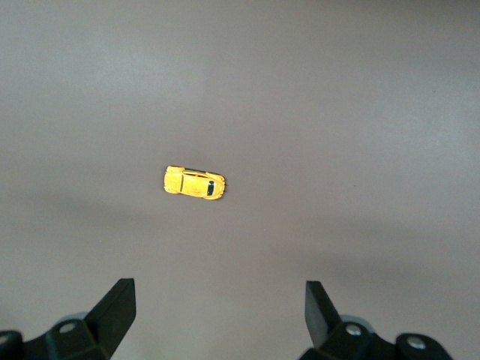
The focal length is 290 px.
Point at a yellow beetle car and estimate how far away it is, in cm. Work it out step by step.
Pixel: (182, 180)
Opposite edges: (164, 178), (224, 188)
Size in the image = sqrt((224 - 164)^2 + (188 - 178)^2) = 61 px
Physical size: about 10.4 cm
Depth = focal length * physical size / size in the image = 290 * 10.4 / 61 = 49.4 cm
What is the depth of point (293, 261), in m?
0.535
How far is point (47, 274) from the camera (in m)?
0.575
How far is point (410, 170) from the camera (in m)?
0.496
